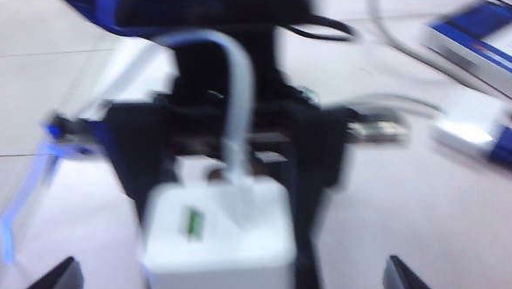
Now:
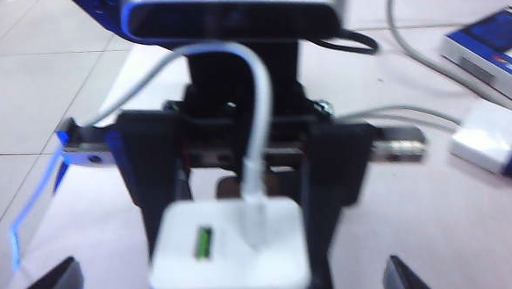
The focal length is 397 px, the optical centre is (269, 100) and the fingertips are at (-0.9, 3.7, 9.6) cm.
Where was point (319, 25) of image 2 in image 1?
[291, 11]
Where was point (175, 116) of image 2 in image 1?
[161, 105]
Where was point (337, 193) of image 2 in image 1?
[318, 174]
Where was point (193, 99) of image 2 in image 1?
[179, 90]
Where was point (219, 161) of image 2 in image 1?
[205, 147]
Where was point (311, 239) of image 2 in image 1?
[297, 219]
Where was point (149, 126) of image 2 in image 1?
[135, 115]
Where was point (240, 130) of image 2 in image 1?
[221, 114]
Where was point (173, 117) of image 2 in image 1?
[158, 106]
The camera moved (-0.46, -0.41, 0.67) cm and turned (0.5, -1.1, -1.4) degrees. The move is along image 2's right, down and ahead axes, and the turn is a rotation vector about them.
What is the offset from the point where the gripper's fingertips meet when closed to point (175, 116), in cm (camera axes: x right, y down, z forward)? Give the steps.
Same point in image 1: (161, 105)
Lens distortion: small
With the camera's turn undone = (161, 105) rotated by (-0.5, 1.1, 1.4) degrees = (169, 106)
Disparity in y = 106 − 116 = -10 px
Pixels from centre = 106 − 100 = 6 px
Depth = (focal length × move down − pixels from centre × move ahead) ÷ disparity = (397 × (-0.41) − 6 × 0.67) ÷ (-10) = (-162.77 − 4.02) ÷ (-10) = -166.79 ÷ (-10) = 16.7 cm
Right of the camera = (x − centre x) × depth ÷ focal length = (175 − 269) × 16.7 ÷ 397 = -4.0 cm
Down from the camera = (y − centre y) × depth ÷ focal length = (116 − 100) × 16.7 ÷ 397 = 0.7 cm
Offset = (right, down, depth) − fingertips = (-4.0, 0.7, 16.7) − (-0.9, 3.7, 9.6) = (-3.1, -3.0, 7.1) cm
Between the fingers? no
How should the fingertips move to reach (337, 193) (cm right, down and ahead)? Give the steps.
Same point in image 1: (318, 174)
Lens distortion: small
With the camera's turn undone = (318, 174) rotated by (-0.5, 1.1, 1.4) degrees = (324, 179)
Disparity in y = 179 − 193 = -14 px
Pixels from centre = 179 − 100 = 79 px
Depth = (focal length × move down − pixels from centre × move ahead) ÷ disparity = (397 × (-0.41) − 79 × 0.67) ÷ (-14) = (-162.77 − 52.93) ÷ (-14) = -215.7 ÷ (-14) = 15.4 cm
Right of the camera = (x − centre x) × depth ÷ focal length = (337 − 269) × 15.4 ÷ 397 = 2.6 cm
Down from the camera = (y − centre y) × depth ÷ focal length = (193 − 100) × 15.4 ÷ 397 = 3.6 cm
Offset = (right, down, depth) − fingertips = (2.6, 3.6, 15.4) − (-0.9, 3.7, 9.6) = (3.5, -0.1, 5.8) cm
Between the fingers? no
